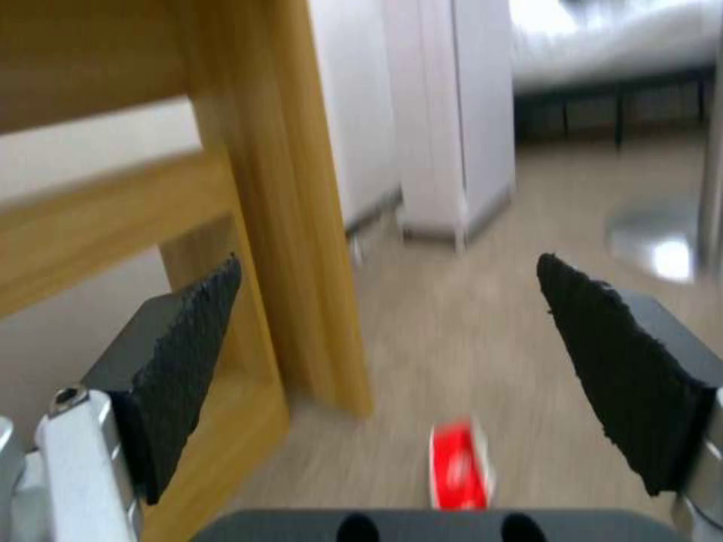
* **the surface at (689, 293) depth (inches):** 33.8
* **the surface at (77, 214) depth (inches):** 19.6
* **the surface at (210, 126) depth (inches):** 30.8
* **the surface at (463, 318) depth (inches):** 39.8
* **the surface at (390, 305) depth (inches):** 45.9
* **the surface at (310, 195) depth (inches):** 26.8
